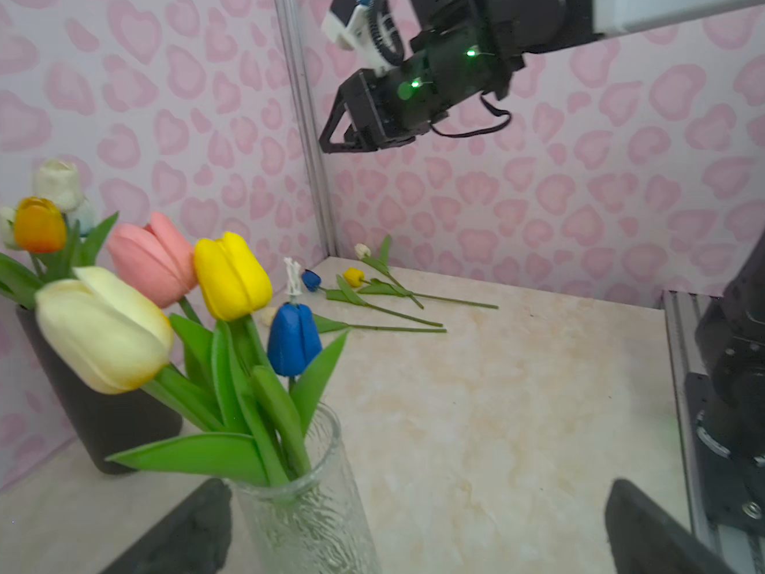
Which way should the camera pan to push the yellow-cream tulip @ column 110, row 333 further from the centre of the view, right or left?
Right
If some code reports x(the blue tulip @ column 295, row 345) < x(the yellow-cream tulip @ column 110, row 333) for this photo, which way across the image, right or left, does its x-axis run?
Left
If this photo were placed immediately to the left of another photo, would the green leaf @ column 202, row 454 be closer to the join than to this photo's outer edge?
No
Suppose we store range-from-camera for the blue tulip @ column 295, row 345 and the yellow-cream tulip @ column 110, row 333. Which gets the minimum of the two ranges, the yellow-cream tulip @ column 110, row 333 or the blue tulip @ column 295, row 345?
The yellow-cream tulip
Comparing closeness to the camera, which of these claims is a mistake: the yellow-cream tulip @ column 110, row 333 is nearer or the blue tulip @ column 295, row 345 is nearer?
The blue tulip is nearer
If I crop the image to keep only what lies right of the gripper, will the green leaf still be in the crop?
No
